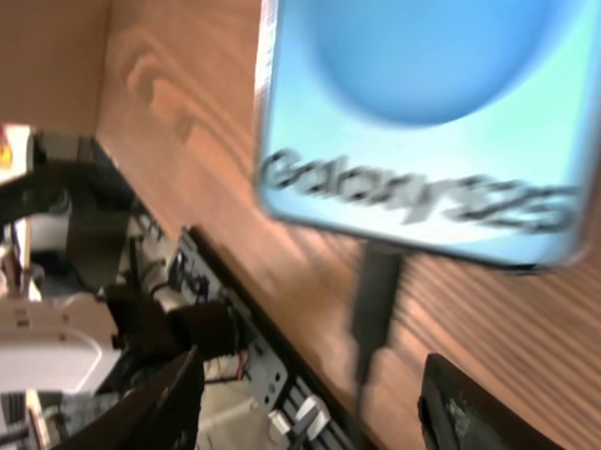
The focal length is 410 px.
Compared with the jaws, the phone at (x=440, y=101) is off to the right.
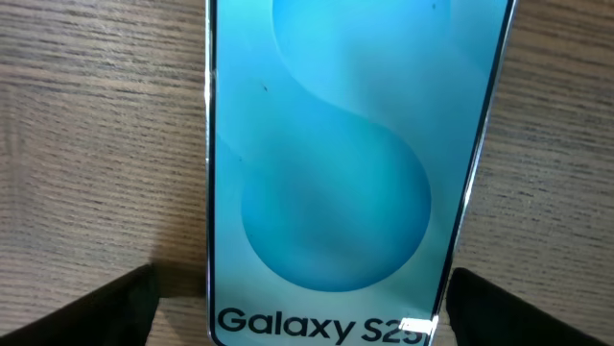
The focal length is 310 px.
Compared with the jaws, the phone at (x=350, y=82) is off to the right.
